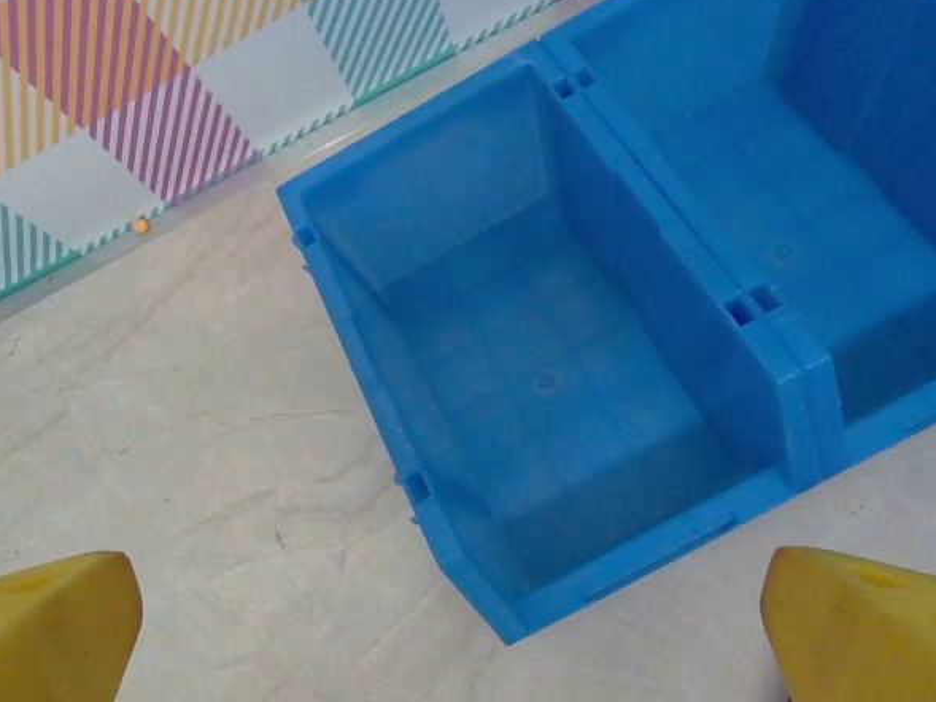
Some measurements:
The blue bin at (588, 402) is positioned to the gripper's right.
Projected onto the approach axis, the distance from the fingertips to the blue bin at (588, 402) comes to 0.232m.
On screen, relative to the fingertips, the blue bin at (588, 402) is higher.
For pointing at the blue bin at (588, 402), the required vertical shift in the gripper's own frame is down.
